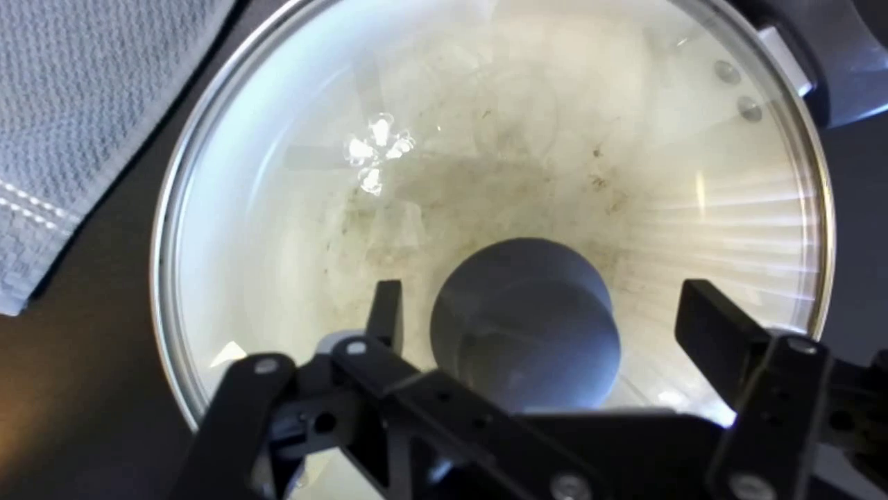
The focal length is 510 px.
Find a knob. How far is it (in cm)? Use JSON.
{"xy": [520, 312], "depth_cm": 16.0}
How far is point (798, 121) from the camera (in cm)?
19.1
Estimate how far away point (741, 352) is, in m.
0.128
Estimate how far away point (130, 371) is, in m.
0.273
